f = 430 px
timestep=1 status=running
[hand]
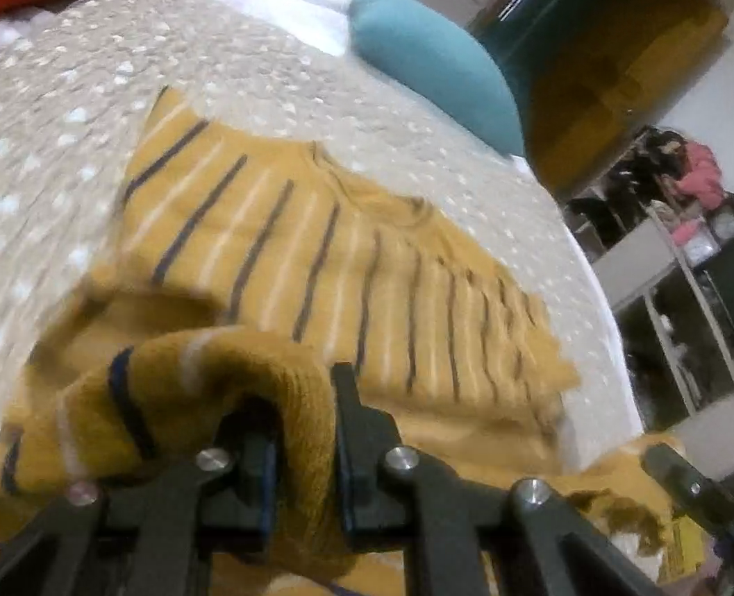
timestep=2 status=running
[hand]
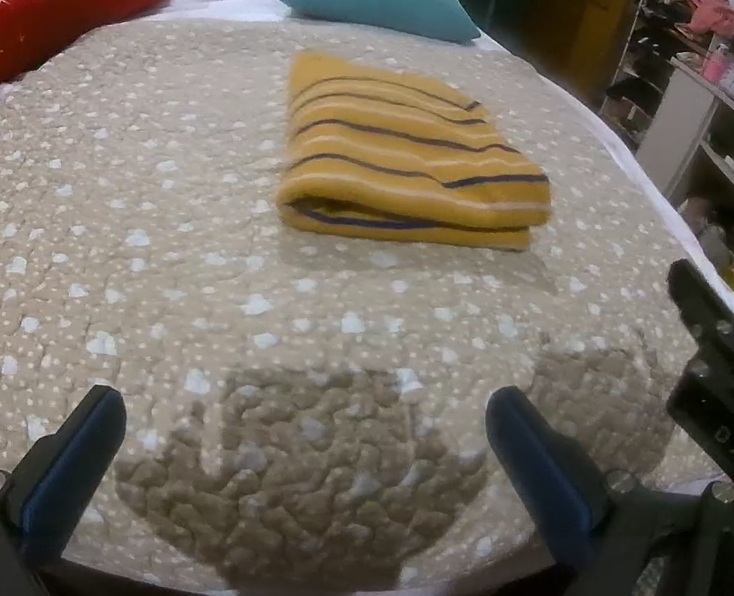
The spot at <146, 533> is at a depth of 164 mm.
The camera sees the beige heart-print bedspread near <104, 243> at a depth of 257 mm.
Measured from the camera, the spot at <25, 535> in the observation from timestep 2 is 49 mm away.
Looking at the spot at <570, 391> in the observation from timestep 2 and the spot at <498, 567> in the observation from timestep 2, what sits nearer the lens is the spot at <498, 567> in the observation from timestep 2.
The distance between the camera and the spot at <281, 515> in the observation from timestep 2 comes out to 188 mm.
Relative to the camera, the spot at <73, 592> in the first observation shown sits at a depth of 46 mm.
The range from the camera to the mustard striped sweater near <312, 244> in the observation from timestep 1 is 289 mm.
